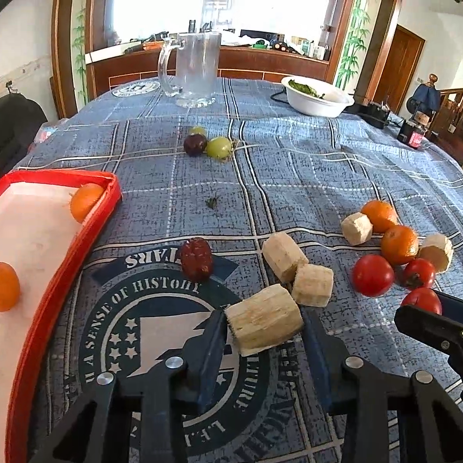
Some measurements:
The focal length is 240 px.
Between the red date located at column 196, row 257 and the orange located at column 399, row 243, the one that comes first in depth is the red date.
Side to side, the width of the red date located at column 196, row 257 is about 2.1 centimeters.
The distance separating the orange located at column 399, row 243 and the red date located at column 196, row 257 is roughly 15.9 centimeters.
